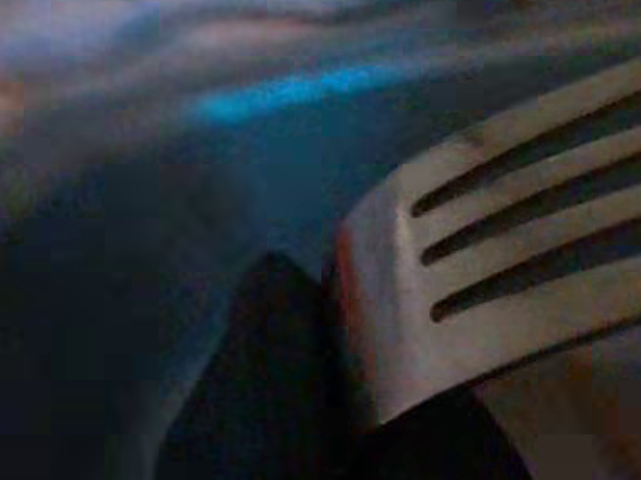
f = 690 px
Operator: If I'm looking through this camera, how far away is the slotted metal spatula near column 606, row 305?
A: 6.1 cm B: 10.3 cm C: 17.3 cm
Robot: A
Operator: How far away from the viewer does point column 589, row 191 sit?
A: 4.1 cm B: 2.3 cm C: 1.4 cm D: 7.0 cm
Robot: D
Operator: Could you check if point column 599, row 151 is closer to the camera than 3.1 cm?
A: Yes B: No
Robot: B
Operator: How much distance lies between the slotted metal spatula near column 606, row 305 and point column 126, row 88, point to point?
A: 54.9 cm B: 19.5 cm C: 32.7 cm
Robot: C
